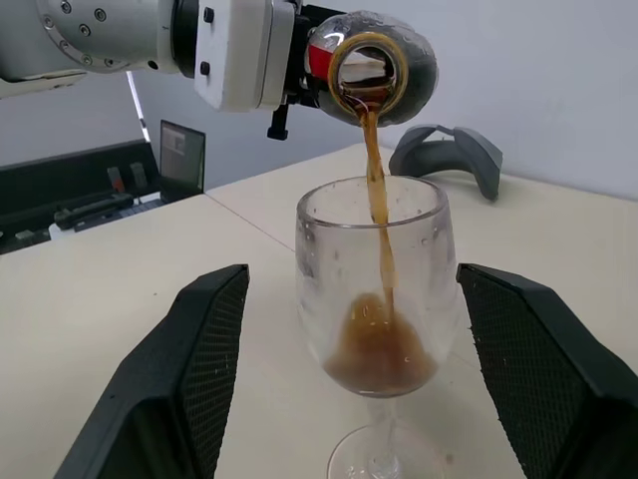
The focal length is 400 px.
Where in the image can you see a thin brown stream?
(376, 200)

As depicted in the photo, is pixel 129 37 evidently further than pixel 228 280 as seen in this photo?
Yes

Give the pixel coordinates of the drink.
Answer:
[378, 344]

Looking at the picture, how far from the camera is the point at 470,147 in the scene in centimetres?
53.3

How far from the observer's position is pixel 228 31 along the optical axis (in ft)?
0.539

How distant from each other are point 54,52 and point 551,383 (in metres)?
0.259

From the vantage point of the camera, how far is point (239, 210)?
630 millimetres

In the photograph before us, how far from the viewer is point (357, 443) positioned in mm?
251

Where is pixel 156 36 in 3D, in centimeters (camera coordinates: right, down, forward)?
(-8.0, -10.6, 20.2)

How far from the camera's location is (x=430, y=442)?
0.246 meters

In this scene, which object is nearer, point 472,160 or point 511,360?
point 511,360

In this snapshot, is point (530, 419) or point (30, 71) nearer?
point (530, 419)

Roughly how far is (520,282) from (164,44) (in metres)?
0.206

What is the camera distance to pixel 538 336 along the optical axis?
0.068 meters

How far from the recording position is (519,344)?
0.074 m

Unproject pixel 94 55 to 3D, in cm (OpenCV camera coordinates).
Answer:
(-11.8, -10.1, 21.2)

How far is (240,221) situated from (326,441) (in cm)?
39.3

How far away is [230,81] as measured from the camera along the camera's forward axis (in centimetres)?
17.6
